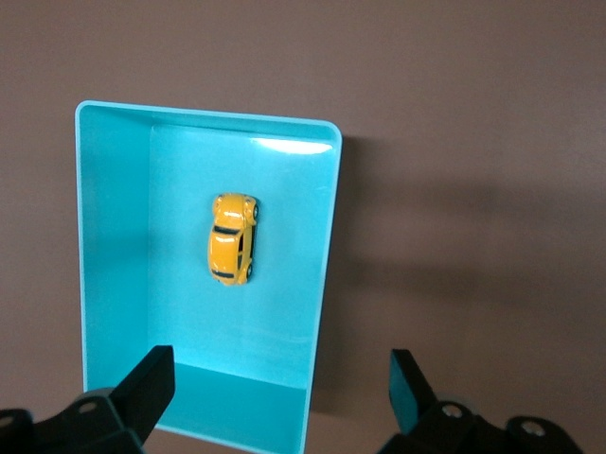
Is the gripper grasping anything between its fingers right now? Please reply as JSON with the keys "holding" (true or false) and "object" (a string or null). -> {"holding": false, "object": null}
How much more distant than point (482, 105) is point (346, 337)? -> 7.2 cm.
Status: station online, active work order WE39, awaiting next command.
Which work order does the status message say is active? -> The active work order is WE39.
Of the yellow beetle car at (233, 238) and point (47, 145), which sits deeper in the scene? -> Point (47, 145).
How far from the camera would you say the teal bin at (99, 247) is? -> 38.1 cm.
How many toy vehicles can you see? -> Just one
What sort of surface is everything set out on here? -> A plain brown surface
